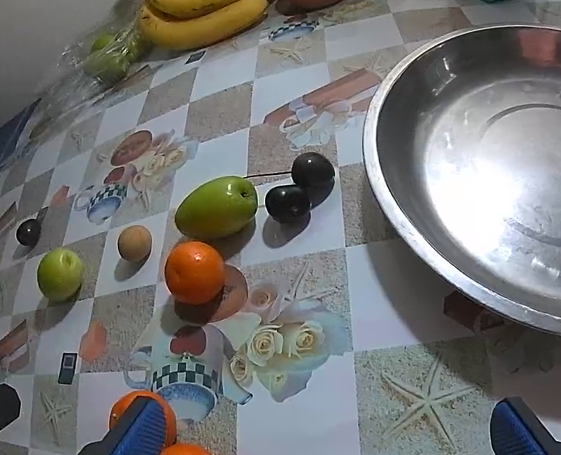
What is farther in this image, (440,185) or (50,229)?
(50,229)

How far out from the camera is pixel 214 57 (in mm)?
397

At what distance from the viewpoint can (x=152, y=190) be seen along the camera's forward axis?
0.32 metres

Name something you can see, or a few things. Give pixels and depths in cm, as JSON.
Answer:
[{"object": "empty steel dish", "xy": [550, 178], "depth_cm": 19.8}]

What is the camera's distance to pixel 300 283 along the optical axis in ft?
0.74

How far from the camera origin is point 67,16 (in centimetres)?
52.0

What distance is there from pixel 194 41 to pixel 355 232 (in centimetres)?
32.4

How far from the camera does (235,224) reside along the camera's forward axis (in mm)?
245

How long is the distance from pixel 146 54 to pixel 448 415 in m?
0.54

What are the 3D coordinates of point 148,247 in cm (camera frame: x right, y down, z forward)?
(-9.5, 1.2, 27.8)

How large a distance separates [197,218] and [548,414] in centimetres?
22.2

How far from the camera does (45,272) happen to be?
280 mm

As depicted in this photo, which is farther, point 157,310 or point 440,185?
point 157,310

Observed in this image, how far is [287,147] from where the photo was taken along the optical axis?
0.939 ft

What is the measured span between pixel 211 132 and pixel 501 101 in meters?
0.23

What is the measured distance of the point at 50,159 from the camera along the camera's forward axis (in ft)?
1.46

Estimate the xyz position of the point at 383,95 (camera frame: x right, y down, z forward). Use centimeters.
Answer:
(6.1, -8.3, 23.4)
